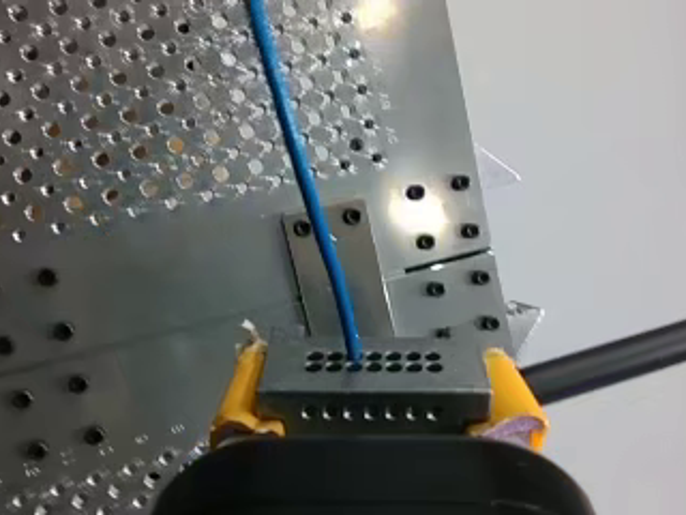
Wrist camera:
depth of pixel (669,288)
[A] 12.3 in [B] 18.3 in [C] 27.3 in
B
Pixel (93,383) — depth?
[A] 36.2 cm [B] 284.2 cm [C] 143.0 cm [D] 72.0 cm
A
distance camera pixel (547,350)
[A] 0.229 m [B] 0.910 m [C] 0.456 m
C
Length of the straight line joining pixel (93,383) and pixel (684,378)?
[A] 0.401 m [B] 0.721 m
A
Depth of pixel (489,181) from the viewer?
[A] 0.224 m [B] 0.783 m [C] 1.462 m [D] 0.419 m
D
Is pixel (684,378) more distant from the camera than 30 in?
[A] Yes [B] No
B
